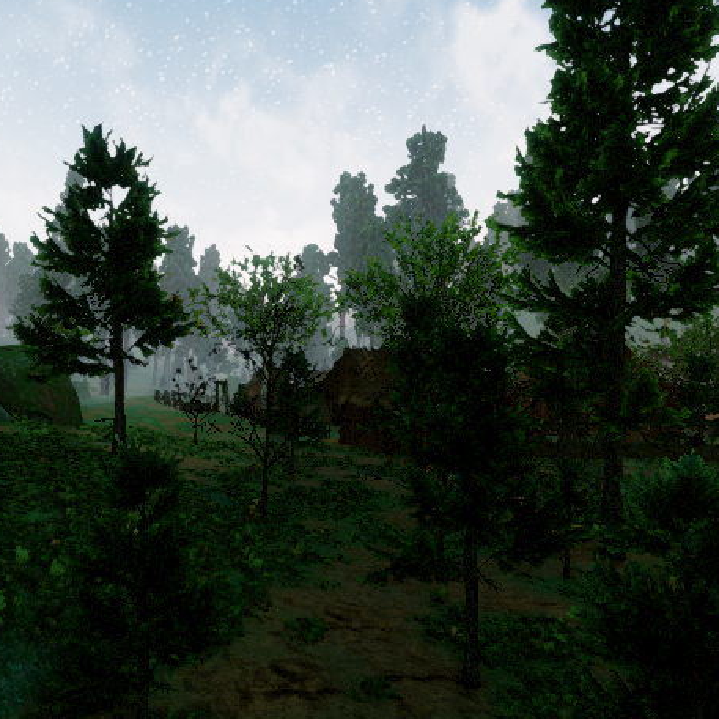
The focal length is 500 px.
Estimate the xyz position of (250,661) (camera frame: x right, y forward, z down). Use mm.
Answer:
(-1847, 8108, 5097)

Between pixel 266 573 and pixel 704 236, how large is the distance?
1676cm

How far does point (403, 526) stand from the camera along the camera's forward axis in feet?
59.6

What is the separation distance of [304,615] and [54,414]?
26.3m

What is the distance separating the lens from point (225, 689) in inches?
281

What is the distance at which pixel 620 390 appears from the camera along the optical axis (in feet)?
58.5

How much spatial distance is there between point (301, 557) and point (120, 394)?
9.03 meters

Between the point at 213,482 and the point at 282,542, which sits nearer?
the point at 282,542

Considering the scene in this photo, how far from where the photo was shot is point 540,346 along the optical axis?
17716 millimetres

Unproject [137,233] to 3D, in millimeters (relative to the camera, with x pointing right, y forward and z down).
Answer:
(-7264, 15843, -4060)

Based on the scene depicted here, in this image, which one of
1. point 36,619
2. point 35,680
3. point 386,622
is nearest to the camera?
point 35,680

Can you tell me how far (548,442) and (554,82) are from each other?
68.6 feet

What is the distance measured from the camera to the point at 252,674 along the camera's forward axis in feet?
25.3

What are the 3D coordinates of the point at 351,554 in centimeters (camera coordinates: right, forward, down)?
(-31, 1531, 604)

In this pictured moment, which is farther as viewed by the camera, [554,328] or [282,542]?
[554,328]

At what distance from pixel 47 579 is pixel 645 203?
18298 millimetres

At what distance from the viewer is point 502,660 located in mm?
9740

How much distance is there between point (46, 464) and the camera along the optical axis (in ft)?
45.7

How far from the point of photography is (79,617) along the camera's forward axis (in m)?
5.11

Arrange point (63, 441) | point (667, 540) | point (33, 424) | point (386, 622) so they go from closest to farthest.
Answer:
point (386, 622) < point (63, 441) < point (667, 540) < point (33, 424)

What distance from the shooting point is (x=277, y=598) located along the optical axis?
11085 mm

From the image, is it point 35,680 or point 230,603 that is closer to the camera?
point 35,680

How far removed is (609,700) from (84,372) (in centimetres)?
1810
